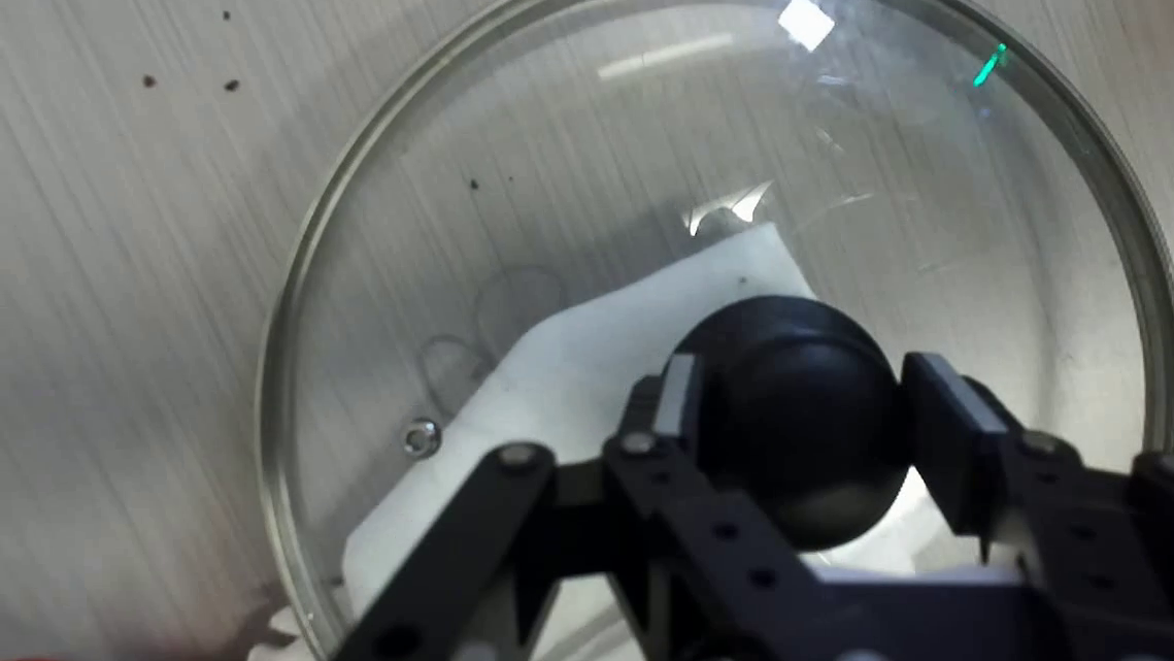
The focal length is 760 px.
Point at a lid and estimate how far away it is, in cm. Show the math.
Position in the image: (703, 92)
Opposite edges: (265, 351), (1119, 151)
Size in the image = √((1119 - 265)² + (351 - 151)²) = 877 px
Physical size ≈ 25.2 cm
Distance from the camera = focal length · physical size / size in the image = 760 · 25.2 / 877 = 21.8 cm
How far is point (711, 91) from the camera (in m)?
0.228
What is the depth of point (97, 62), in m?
0.211
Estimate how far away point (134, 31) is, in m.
0.211
